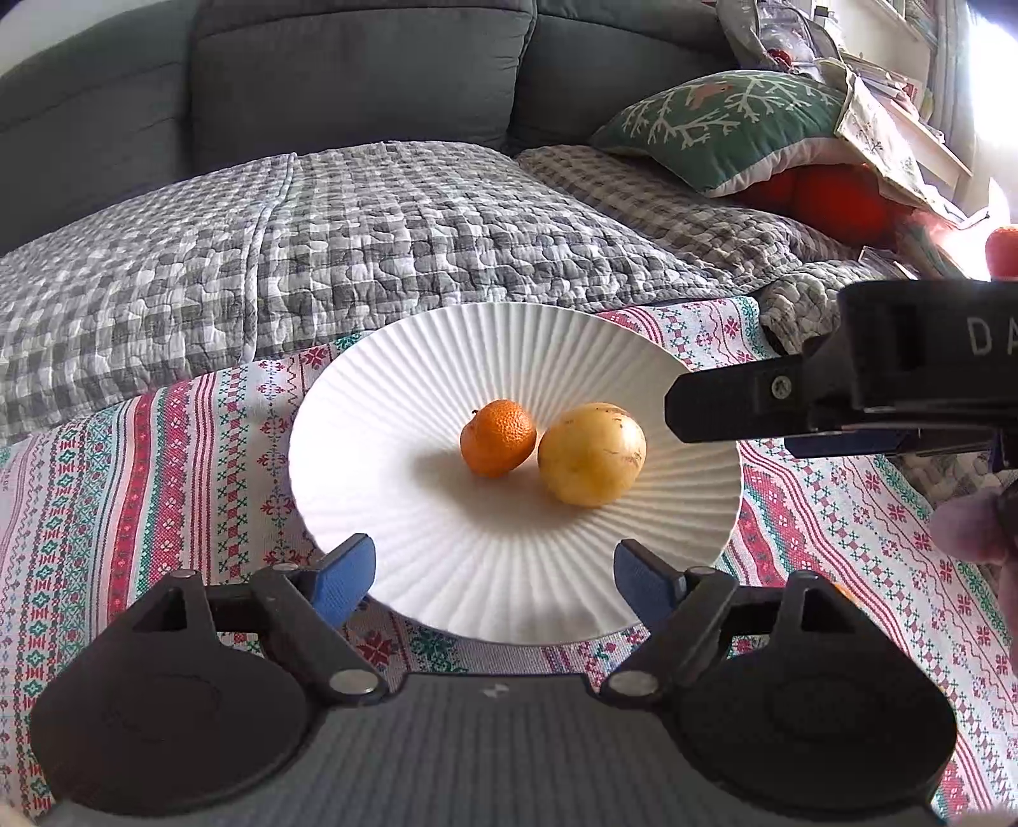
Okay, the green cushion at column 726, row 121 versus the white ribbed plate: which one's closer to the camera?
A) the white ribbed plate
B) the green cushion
A) the white ribbed plate
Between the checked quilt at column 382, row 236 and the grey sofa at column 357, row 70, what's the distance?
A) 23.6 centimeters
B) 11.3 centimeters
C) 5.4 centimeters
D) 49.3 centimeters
D) 49.3 centimeters
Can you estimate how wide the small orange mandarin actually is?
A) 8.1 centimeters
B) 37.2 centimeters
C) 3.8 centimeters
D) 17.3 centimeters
C) 3.8 centimeters
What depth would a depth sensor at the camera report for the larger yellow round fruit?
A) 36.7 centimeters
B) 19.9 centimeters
B) 19.9 centimeters
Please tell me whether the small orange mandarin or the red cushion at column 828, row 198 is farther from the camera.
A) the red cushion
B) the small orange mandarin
A) the red cushion
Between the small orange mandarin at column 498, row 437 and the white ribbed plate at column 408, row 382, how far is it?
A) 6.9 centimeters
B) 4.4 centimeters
A) 6.9 centimeters
